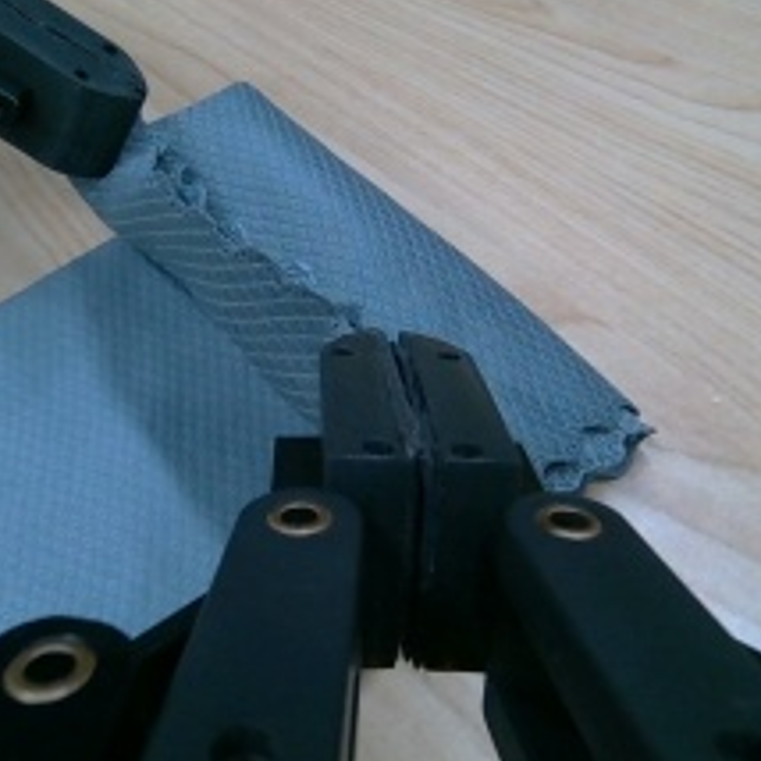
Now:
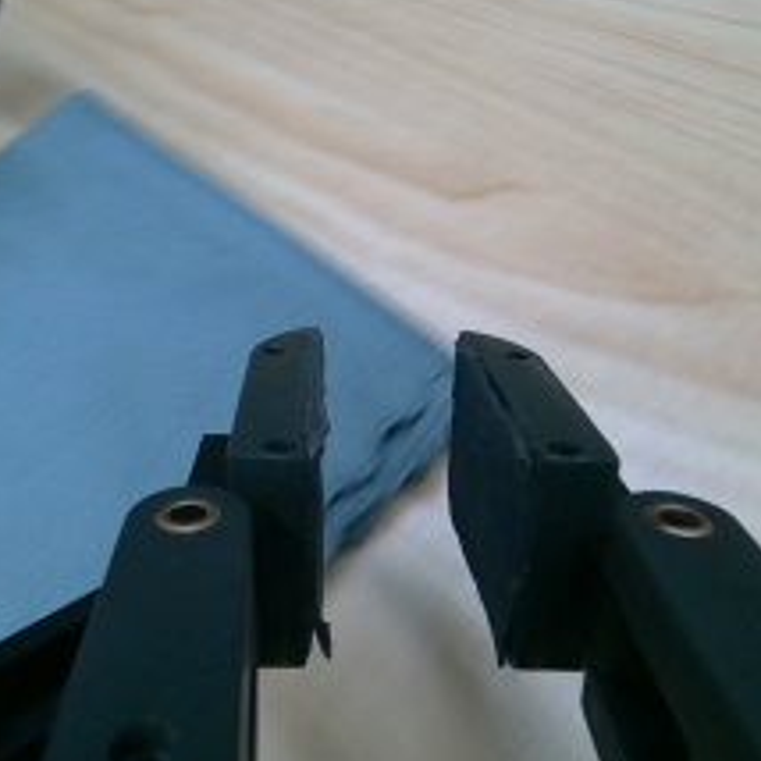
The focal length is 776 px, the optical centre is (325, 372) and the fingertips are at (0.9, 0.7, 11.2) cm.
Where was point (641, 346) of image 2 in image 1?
[698, 509]
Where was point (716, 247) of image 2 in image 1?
out of view
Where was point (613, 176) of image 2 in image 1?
[690, 320]
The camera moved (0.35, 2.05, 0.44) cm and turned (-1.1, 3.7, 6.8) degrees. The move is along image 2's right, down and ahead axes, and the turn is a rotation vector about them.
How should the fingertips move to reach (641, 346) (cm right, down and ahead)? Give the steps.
Same point in image 1: (698, 509)
Lens distortion: small
Corrected for the turn = (698, 509) rotated by (1.1, -3.7, -6.8) degrees = (649, 449)
Shift in y = 449 − 346 = 103 px
Pixels from centre = 449 − 372 = 77 px
Depth = (focal length × move down − pixels from centre × move ahead) / shift = (776 × 2.05 − 77 × 0.44) / 103 = (1590.8 − 33.88) / 103 = 1556.92 / 103 = 15.1 cm
Right of the camera = (x − centre x) × depth / focal length = (641 − 325) × 15.1 / 776 = 6.1 cm
Down from the camera = (y − centre y) × depth / focal length = (346 − 372) × 15.1 / 776 = -0.5 cm
From the fingertips = (right, down, depth) − fingertips = (6.1, -0.5, 15.1) − (0.9, 0.7, 11.2) = (5.2, -1.2, 3.9) cm
Between the fingers? no
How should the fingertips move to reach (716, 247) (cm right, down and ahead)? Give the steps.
Same point in image 1: out of view, so can't triangulate
Estimated depth ≈ 16.0 cm
Right of the camera = (x − centre x) × depth / focal length = (716 − 325) × 16.0 / 776 = 8.1 cm
Down from the camera = (y − centre y) × depth / focal length = (247 − 372) × 16.0 / 776 = -2.6 cm
From the fingertips = (right, down, depth) − fingertips = (8.1, -2.6, 16.0) − (0.9, 0.7, 11.2) = (7.2, -3.3, 4.8) cm
Between the fingers? no
